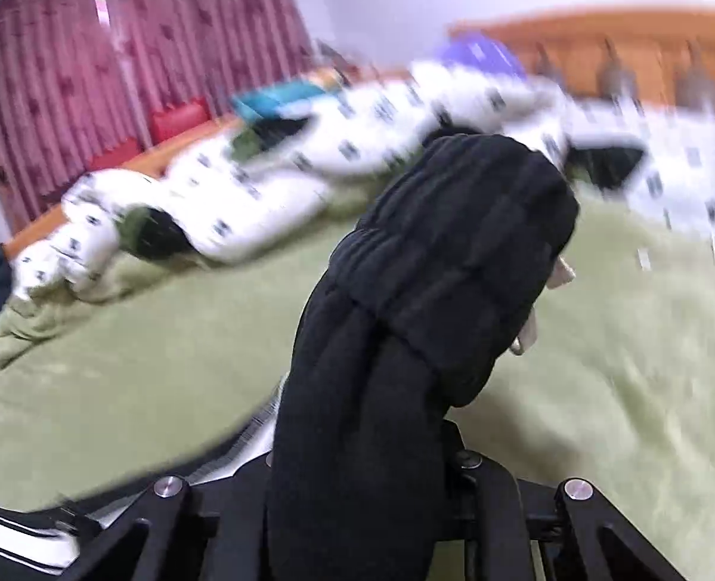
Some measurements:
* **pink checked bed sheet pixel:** no pink checked bed sheet in this image
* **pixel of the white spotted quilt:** (259,188)
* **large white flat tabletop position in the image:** not in this picture
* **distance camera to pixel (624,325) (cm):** 27
